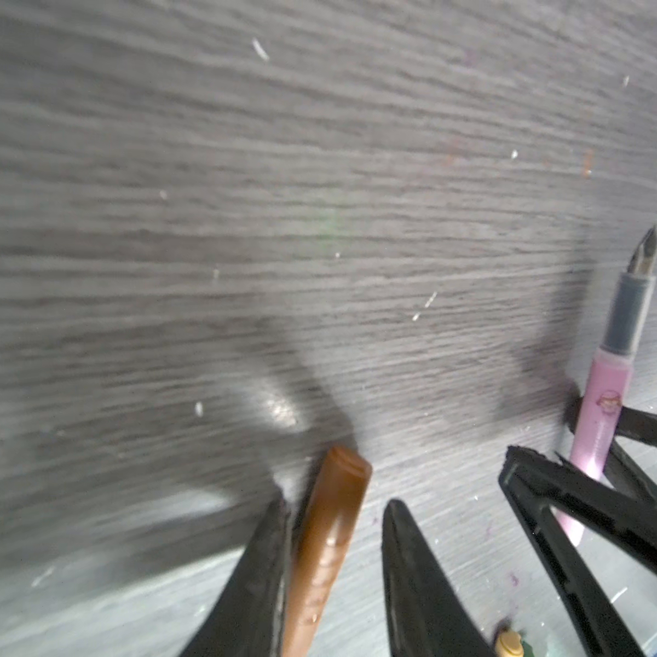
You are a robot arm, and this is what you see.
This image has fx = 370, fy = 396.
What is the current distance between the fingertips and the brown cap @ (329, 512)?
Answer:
~0.2 inches
